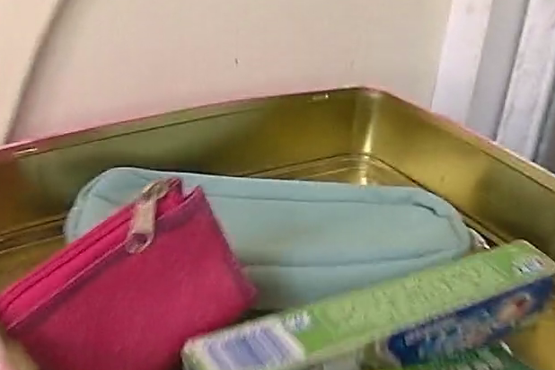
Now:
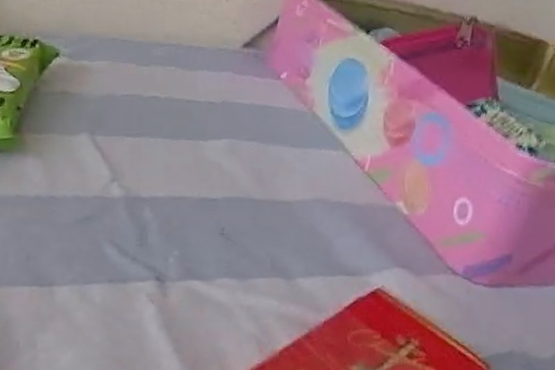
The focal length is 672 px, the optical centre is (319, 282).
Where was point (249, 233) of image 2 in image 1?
out of view
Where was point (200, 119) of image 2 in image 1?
out of view
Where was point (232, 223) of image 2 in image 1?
out of view
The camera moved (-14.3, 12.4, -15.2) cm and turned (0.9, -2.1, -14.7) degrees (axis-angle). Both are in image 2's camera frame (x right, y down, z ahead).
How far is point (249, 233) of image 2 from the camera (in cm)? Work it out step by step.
Match in image 1: out of view, so can't triangulate
Depth by eye ≈ 29.6 cm
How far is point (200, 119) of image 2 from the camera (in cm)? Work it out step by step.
Match in image 1: out of view, so can't triangulate
Depth by eye ≈ 37.5 cm
